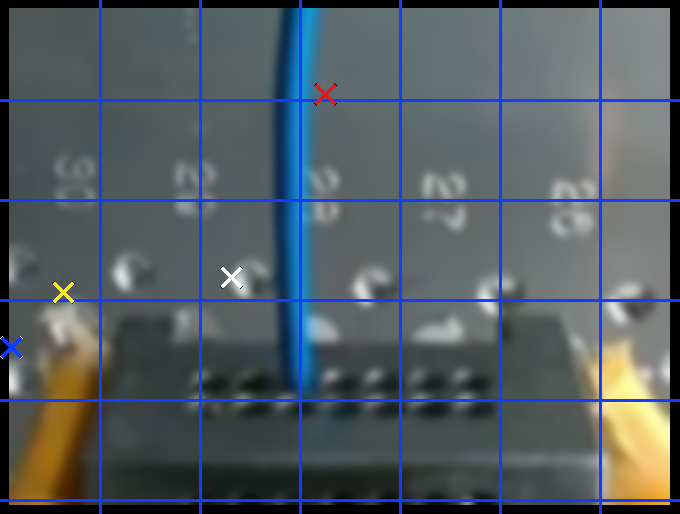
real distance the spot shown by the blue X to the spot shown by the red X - 7.0 centimetres
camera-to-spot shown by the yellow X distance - 23.4 centimetres
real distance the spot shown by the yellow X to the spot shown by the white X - 2.9 centimetres
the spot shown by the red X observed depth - 21.8 centimetres
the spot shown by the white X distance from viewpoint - 22.9 centimetres
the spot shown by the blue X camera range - 23.8 centimetres
